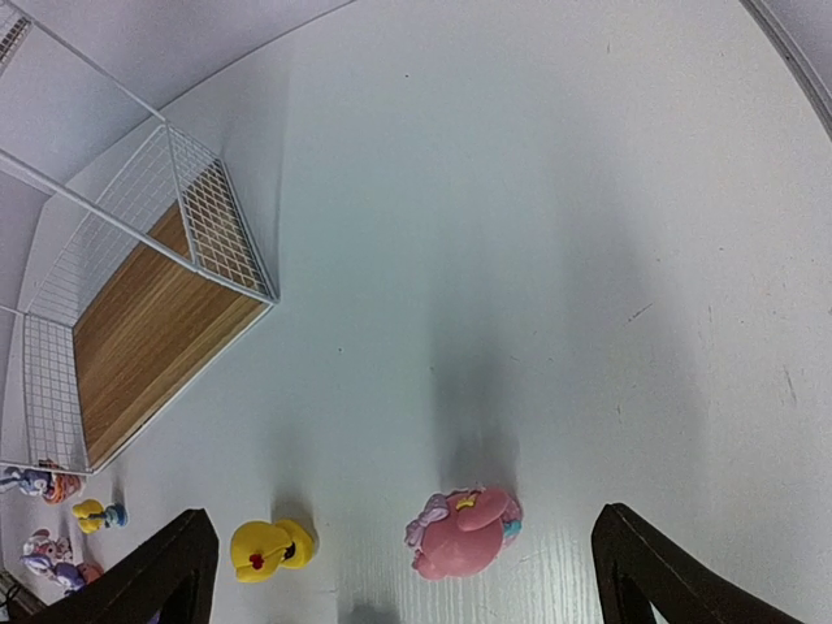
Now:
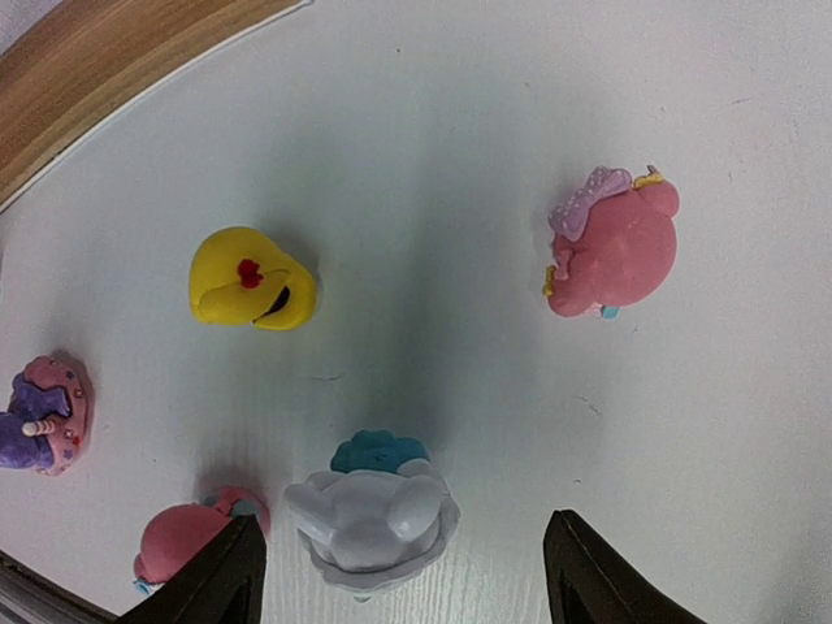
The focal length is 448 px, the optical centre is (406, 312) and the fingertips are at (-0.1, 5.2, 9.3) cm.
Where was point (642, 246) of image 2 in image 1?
[453, 556]
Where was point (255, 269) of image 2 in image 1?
[259, 557]
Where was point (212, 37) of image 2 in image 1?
[214, 346]
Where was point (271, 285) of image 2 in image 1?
[274, 560]
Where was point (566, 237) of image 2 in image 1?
[415, 543]
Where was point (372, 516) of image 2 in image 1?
out of view
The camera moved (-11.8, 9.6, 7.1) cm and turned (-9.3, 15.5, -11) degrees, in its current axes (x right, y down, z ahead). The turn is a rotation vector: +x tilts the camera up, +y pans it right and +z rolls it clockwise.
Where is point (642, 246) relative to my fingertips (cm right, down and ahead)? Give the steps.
In image 1: (453, 556)
Lens distortion: too large to triangulate
Estimated depth ≈ 12.1 cm
Right of the camera ≈ 7.1 cm
Down from the camera ≈ -2.0 cm
From the fingertips = (right, down, depth) - fingertips = (7.1, -2.0, 12.1) - (-0.1, 5.2, 9.3) = (7.2, -7.2, 2.8) cm
Would closing now pinch that exact spot? no
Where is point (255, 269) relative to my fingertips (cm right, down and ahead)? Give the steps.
In image 1: (259, 557)
Lens distortion: too large to triangulate
Estimated depth ≈ 13.6 cm
Right of the camera ≈ -4.8 cm
Down from the camera ≈ -1.4 cm
From the fingertips = (right, down, depth) - fingertips = (-4.8, -1.4, 13.6) - (-0.1, 5.2, 9.3) = (-4.7, -6.6, 4.3) cm
Would closing now pinch that exact spot? no
